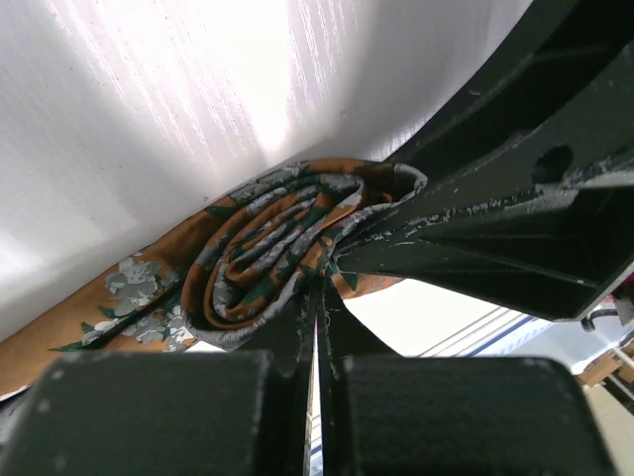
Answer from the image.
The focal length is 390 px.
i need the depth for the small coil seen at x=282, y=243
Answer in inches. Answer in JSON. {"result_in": 4.9}
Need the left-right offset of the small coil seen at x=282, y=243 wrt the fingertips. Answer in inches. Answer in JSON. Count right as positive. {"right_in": -0.4}
